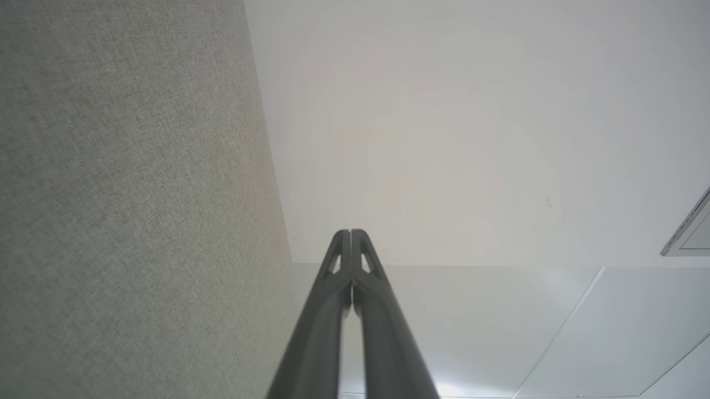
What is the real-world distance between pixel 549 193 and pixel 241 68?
2.121ft

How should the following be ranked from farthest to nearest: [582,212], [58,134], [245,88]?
[582,212] > [245,88] > [58,134]

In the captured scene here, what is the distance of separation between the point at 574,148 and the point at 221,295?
26.72 inches

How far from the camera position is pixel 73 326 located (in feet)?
0.401

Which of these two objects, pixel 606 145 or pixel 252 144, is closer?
pixel 252 144

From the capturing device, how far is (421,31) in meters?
0.480

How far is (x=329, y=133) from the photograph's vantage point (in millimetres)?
609

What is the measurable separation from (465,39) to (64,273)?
23.31 inches

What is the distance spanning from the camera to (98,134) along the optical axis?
13.3cm

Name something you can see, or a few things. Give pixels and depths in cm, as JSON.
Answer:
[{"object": "pale wall", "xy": [443, 139], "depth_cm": 56.2}, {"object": "grey tabletop", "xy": [122, 194], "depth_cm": 14.7}]

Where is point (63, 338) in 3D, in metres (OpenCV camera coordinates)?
(-0.137, 0.060, 0.118)

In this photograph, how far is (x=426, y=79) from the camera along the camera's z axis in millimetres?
514

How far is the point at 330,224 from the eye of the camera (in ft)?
2.406

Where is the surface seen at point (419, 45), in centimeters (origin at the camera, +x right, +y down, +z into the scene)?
(11.4, -30.0, 49.0)

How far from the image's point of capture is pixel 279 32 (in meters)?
0.516

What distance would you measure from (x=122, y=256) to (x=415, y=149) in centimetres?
52.5

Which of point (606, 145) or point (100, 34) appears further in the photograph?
point (606, 145)

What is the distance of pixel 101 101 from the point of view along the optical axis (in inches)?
5.28
